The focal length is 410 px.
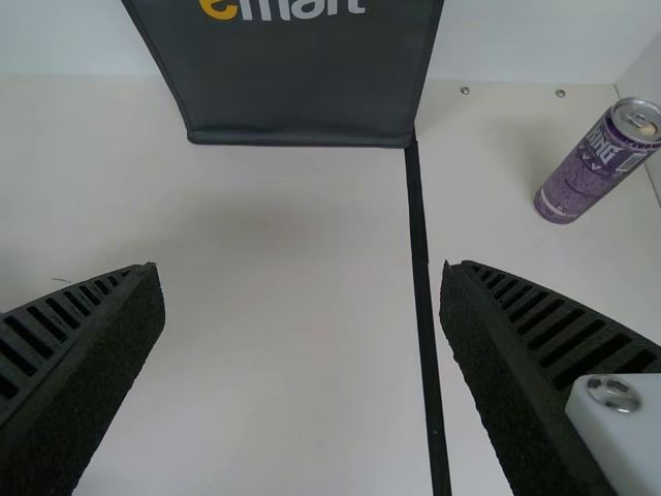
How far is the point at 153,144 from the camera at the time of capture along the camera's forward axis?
53.8 cm

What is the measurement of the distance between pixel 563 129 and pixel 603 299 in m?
0.246

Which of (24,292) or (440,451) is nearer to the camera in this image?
(440,451)

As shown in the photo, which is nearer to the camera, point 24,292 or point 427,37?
point 427,37

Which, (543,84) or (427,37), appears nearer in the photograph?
(427,37)

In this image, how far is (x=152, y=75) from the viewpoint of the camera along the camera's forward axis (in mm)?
592

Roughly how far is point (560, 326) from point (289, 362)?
0.364m

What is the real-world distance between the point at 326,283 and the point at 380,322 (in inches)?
2.89

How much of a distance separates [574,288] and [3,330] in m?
0.513

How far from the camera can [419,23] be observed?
0.389 m

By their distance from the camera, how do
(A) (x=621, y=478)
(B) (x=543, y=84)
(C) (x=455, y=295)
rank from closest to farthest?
(A) (x=621, y=478) → (C) (x=455, y=295) → (B) (x=543, y=84)

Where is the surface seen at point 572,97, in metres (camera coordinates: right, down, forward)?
(0.351, -0.218, 0.585)

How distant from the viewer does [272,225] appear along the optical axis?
48.8cm

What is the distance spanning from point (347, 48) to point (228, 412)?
1.262ft

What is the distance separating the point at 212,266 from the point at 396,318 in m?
0.216

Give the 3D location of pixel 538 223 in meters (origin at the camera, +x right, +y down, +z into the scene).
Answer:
(0.254, -0.029, 0.495)

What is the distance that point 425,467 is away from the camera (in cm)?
38.1

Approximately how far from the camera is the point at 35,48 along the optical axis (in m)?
0.554

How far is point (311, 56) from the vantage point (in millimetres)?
418

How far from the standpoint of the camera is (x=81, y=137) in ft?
1.779

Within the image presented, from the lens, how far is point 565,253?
478mm

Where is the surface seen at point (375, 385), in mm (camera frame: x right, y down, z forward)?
(45, 141, 412)

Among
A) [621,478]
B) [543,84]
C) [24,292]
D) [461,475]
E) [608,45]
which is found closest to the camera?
[621,478]
